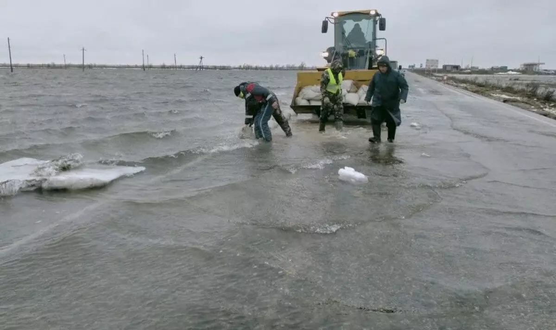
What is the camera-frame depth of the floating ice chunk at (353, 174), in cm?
517.6
